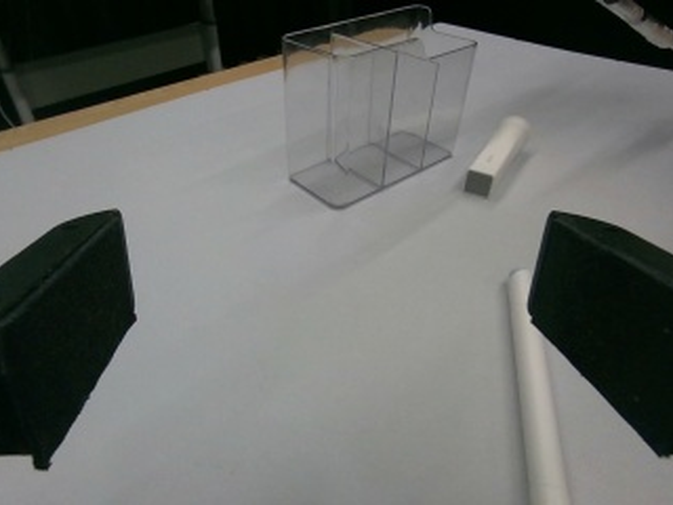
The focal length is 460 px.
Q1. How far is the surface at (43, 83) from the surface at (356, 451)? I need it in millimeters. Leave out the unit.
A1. 1880

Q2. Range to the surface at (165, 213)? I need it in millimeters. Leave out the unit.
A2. 310

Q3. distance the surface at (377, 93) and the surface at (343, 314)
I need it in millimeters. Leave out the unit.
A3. 137

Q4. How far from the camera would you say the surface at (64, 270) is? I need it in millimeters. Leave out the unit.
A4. 66

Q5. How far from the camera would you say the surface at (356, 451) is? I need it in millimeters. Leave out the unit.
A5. 184

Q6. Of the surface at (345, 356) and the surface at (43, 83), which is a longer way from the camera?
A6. surface at (43, 83)

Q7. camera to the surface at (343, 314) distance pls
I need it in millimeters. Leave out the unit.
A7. 241

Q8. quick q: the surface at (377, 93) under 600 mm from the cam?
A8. yep

